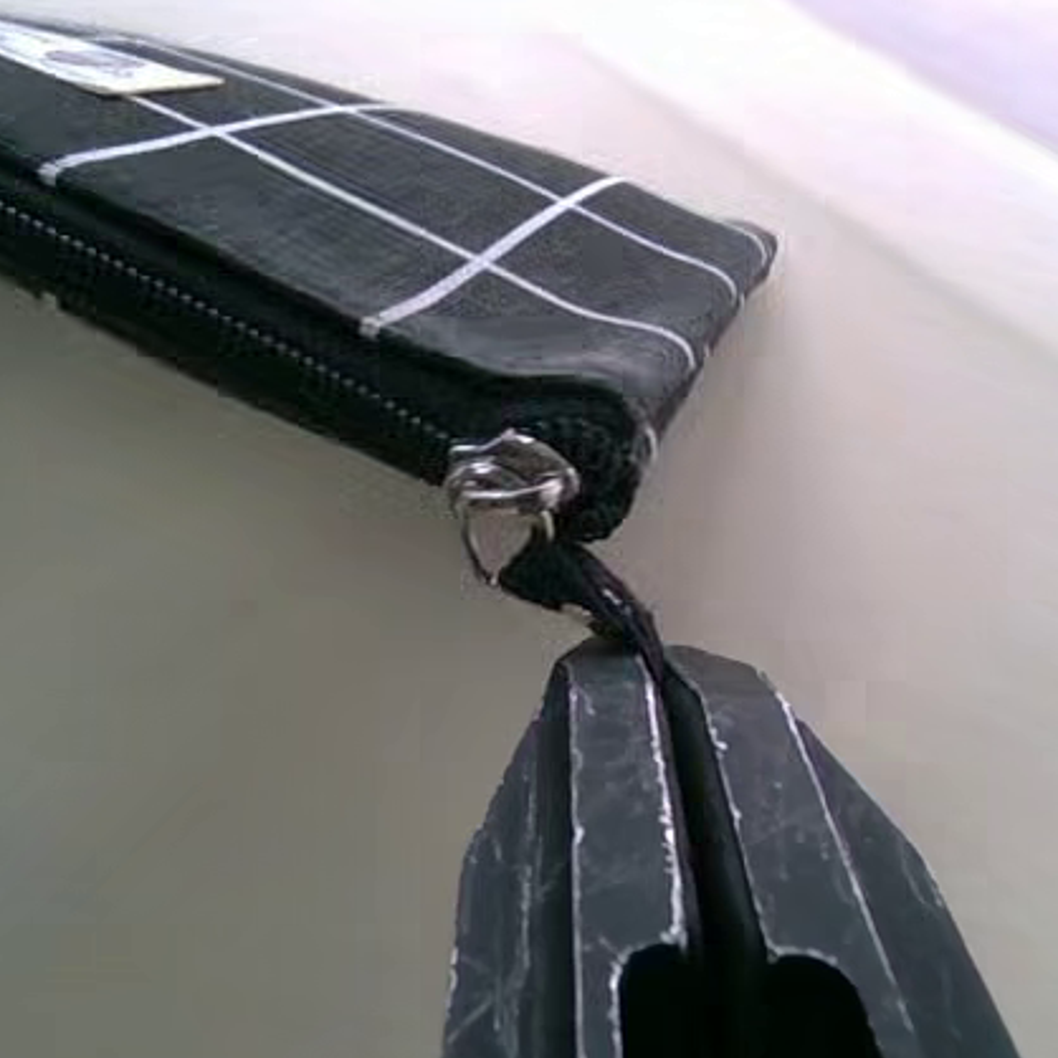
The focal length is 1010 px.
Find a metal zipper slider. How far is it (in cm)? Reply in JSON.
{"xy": [507, 477], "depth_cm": 8.8}
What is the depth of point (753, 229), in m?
0.215
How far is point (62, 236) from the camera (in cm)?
10.1
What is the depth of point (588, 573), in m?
0.090
